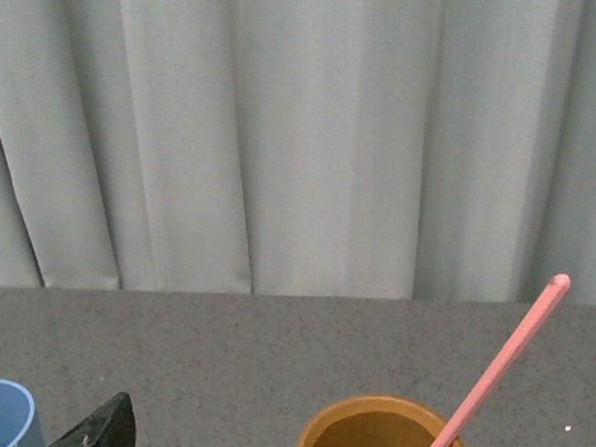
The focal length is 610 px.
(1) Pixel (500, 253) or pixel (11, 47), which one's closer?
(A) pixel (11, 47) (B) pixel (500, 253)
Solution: (A)
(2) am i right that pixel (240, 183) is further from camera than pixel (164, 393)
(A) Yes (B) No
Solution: (A)
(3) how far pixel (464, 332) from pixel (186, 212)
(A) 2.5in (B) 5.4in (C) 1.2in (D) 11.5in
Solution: (D)
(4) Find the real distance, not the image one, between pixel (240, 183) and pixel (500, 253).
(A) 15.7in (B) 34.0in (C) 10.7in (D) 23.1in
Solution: (C)
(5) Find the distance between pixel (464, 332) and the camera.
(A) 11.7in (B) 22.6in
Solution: (B)
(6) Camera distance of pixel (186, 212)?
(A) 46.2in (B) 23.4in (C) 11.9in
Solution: (B)
